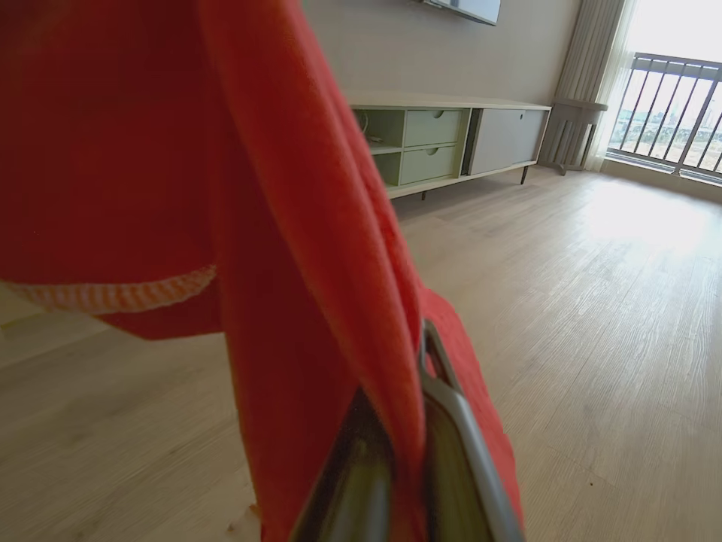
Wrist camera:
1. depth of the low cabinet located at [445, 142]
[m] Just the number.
1.69
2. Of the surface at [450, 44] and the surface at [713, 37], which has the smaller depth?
surface at [450, 44]
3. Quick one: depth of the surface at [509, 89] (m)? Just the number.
2.44
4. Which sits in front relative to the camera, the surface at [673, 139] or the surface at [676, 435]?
surface at [676, 435]
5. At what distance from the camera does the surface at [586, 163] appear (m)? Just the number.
3.09
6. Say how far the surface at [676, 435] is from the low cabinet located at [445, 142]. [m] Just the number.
1.39
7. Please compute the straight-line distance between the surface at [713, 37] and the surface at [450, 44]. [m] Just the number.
2.53
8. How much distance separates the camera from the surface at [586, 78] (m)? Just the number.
2.71
